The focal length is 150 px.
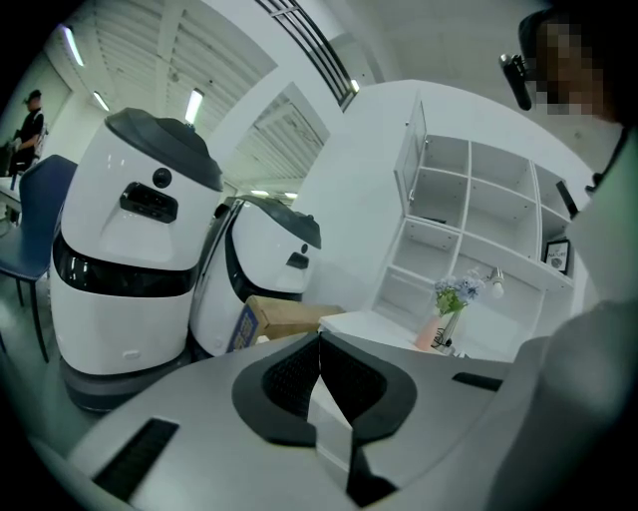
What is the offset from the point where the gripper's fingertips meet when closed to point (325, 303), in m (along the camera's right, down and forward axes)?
(0.048, 0.271, 0.915)

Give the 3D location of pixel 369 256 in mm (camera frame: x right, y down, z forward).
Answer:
(336, -3, 946)

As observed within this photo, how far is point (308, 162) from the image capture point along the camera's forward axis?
2597 mm

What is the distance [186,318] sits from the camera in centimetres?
49.1

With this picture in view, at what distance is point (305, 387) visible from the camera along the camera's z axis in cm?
8.3

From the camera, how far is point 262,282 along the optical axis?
628mm

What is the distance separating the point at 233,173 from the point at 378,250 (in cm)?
550.8

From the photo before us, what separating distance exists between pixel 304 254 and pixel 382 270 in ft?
1.281

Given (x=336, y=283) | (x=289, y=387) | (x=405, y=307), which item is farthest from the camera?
(x=336, y=283)

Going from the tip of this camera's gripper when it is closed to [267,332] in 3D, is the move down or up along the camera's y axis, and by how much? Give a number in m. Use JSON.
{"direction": "down", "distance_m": 0.157}

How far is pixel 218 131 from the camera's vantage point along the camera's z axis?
0.771 metres

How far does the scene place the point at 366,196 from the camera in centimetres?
106.7

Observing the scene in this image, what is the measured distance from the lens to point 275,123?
1826 millimetres

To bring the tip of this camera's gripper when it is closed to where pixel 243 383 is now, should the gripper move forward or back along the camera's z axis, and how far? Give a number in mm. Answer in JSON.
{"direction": "back", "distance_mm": 62}

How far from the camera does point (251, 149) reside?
2740 mm

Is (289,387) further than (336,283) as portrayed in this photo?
No

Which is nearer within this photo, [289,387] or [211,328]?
[289,387]

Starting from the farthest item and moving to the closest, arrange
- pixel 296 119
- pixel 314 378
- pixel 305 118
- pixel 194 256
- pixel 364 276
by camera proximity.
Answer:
1. pixel 296 119
2. pixel 305 118
3. pixel 364 276
4. pixel 194 256
5. pixel 314 378

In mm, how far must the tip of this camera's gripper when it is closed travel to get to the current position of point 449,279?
470

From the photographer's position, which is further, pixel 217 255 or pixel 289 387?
pixel 217 255

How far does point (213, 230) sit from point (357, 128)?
5.635 ft

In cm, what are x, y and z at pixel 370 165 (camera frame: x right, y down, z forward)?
(44.6, -77.9, 111.6)

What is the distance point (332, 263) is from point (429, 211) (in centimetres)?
72.4

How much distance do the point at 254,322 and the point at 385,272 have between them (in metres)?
0.562

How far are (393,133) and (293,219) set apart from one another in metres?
1.309

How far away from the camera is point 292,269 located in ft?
2.459

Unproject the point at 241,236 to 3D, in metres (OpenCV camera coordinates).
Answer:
(-0.338, -0.096, 0.630)
